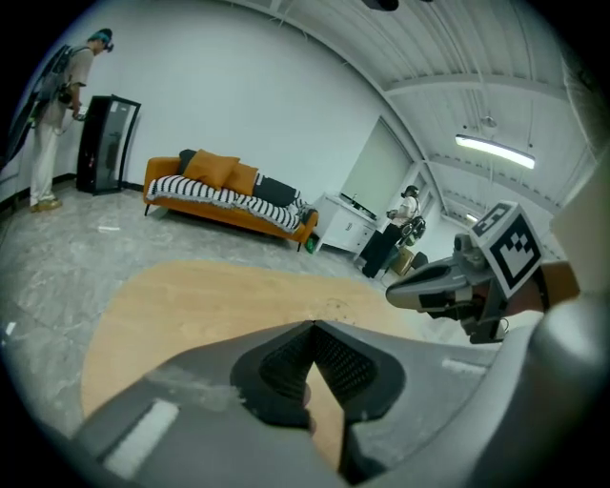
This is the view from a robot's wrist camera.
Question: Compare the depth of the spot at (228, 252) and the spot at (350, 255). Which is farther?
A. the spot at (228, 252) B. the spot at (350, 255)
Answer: B

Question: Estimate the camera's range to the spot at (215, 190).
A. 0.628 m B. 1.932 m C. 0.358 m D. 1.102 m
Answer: D

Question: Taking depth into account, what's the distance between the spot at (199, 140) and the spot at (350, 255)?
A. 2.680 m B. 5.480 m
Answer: A

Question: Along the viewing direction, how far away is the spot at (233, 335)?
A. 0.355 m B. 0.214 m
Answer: B

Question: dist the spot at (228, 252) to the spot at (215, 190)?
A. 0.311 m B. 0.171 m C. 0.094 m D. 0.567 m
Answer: D

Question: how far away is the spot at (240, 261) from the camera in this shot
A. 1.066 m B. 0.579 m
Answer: A

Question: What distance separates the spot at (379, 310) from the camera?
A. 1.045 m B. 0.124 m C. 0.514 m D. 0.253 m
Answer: C

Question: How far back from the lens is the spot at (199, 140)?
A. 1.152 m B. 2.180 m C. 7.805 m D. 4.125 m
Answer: A

